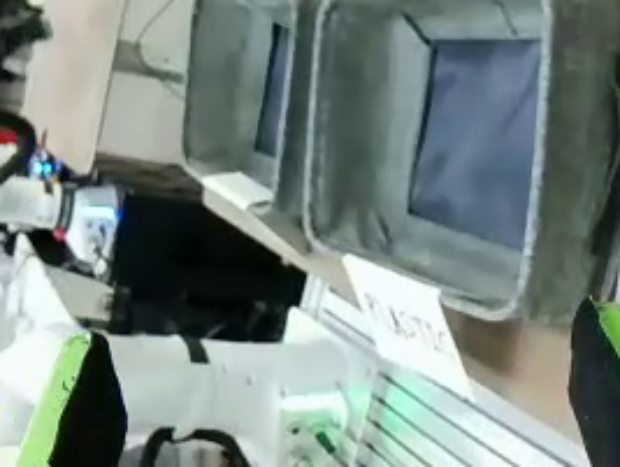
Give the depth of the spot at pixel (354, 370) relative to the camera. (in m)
Somewhere near 1.039 m.
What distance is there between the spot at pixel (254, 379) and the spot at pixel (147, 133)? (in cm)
Roughly 126.4 cm in a straight line.
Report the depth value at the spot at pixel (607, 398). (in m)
0.128 m or so.
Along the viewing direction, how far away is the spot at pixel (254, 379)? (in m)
I'd estimate 1.015 m.
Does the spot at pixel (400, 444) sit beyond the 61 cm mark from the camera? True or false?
True
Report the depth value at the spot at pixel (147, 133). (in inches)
About 84.7 in from the camera.
